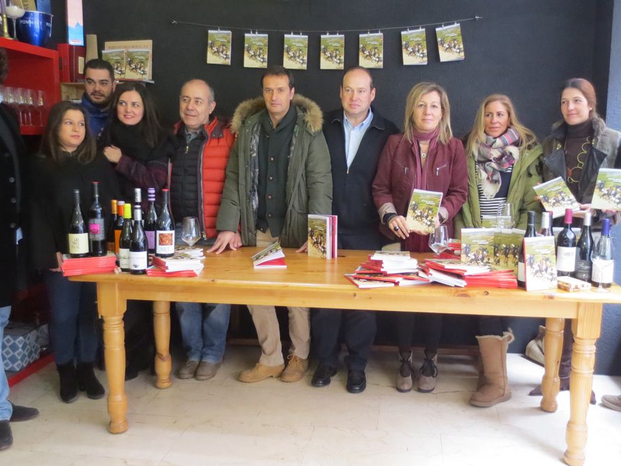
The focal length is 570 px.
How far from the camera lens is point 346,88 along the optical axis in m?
3.17

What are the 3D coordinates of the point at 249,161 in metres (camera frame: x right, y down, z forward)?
(-0.35, -0.41, 3.27)

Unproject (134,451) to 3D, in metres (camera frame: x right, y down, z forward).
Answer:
(-0.80, 1.00, 2.67)

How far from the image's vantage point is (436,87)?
3.02 m

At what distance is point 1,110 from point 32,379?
1.58m

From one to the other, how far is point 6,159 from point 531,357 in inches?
126

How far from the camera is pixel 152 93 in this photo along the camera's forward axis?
13.2 ft

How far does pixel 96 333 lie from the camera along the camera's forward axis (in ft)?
10.9

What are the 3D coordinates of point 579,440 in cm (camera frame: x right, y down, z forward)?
(118, 91, 242)

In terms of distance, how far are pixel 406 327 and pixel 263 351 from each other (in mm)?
880

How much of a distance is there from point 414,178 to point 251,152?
37.0 inches

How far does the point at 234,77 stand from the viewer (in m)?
3.91

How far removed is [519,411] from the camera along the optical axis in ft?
9.71

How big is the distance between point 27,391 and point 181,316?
2.99ft

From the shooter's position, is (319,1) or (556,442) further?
(319,1)

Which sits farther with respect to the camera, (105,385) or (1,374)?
(105,385)

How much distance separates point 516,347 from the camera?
12.2ft

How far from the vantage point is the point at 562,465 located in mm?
2458

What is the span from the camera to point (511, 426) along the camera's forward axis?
2803 mm

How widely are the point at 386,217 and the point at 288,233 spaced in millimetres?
582
